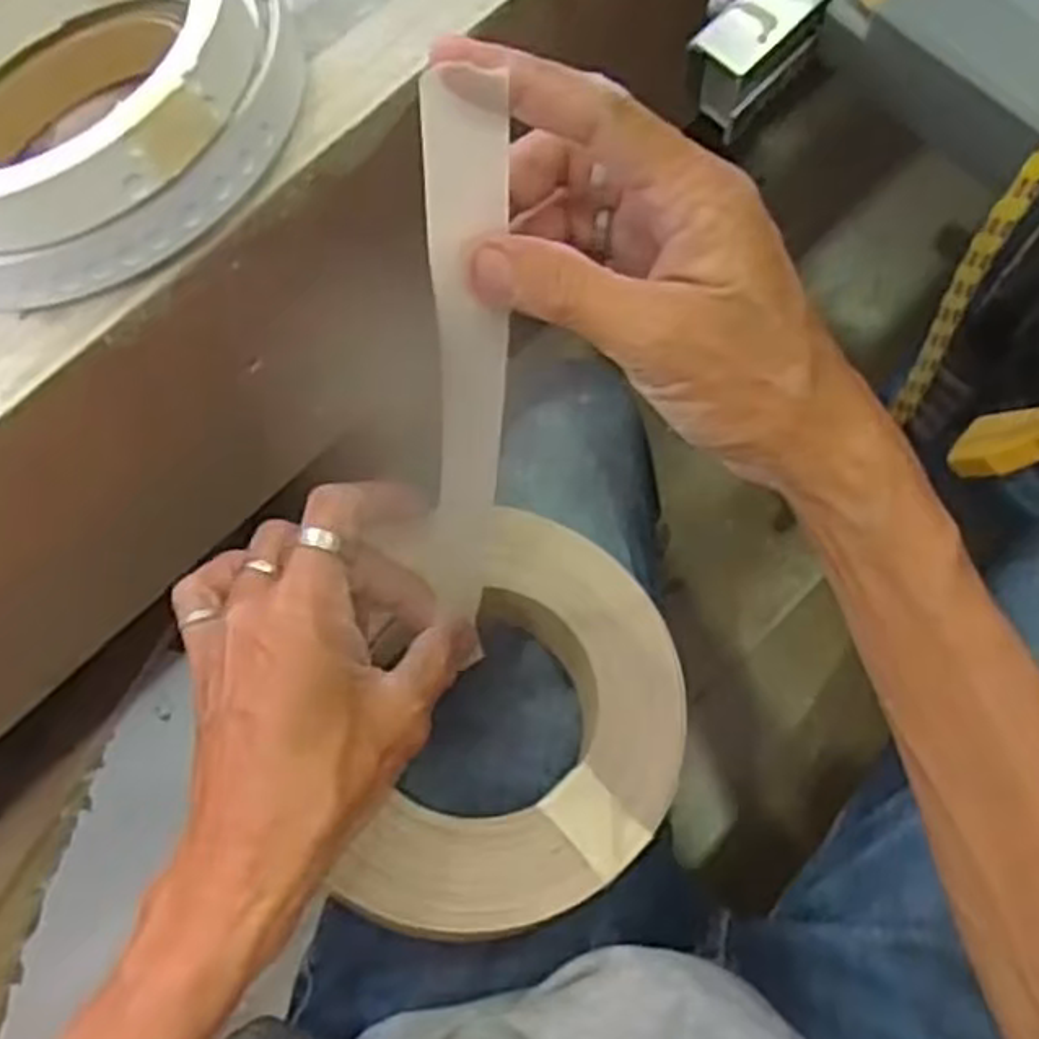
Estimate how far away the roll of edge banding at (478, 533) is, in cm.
37.3
